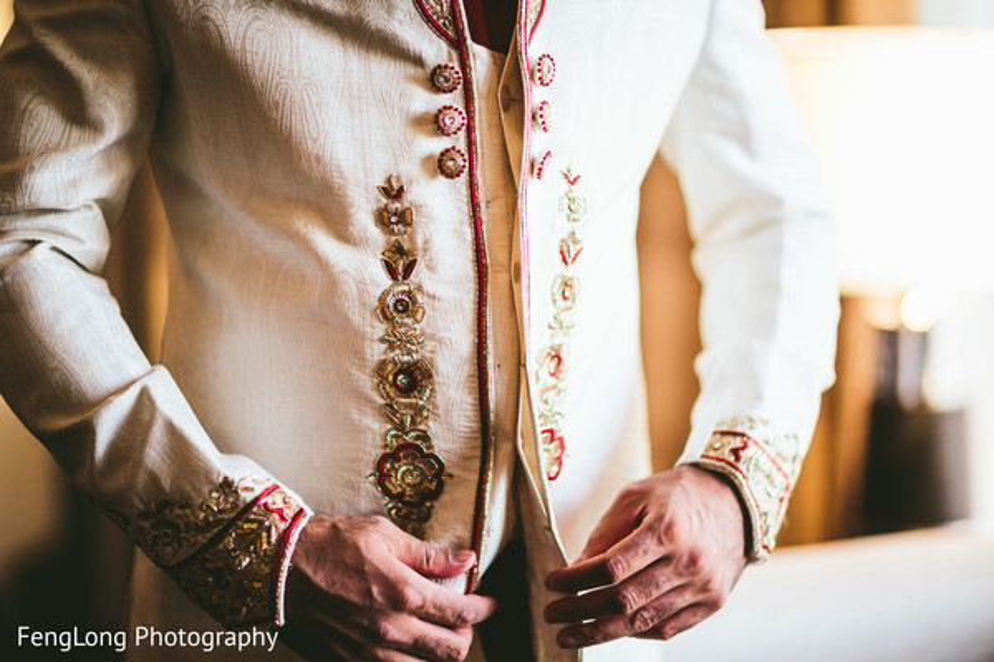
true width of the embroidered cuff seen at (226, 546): 0.130 meters.
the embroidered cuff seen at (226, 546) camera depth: 0.680 meters.
